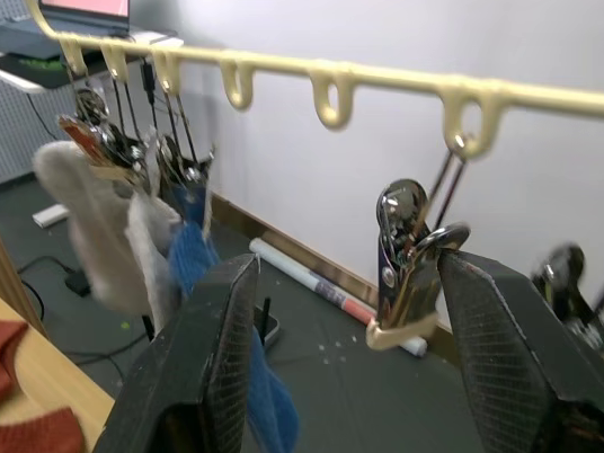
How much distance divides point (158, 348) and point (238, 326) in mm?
15

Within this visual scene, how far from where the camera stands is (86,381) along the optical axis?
347 millimetres

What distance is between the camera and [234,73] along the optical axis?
6.71 inches

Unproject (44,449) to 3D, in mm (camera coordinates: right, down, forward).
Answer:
(-170, 147, 294)

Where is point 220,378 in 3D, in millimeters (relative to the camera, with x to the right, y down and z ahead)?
(-12, 22, 66)

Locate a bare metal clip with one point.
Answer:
[406, 255]

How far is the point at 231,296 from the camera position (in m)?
0.078

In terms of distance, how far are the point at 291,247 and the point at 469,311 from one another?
4.337 ft

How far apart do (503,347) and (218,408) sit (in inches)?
1.80

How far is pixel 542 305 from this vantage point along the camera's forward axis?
2.82 inches

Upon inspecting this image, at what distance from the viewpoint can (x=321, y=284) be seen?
1.315 metres

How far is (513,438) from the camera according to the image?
0.067 meters

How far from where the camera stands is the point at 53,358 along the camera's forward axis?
0.364 metres

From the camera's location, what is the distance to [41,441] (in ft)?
0.981
